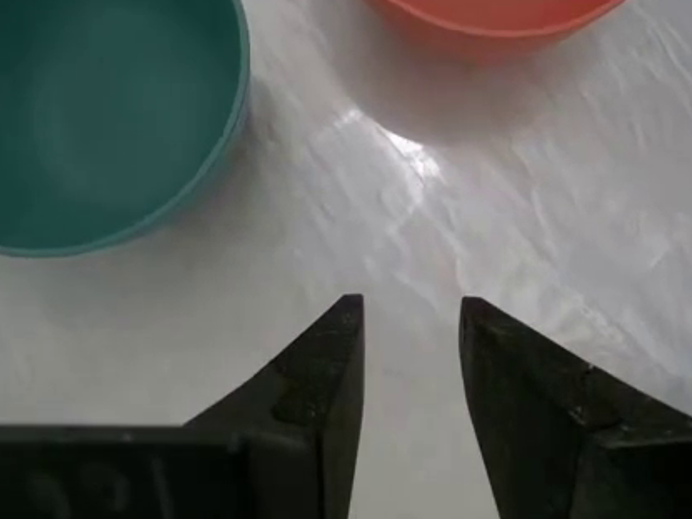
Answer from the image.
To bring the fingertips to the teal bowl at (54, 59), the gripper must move 17.0 cm left, 4.0 cm up and 19.2 cm forward.
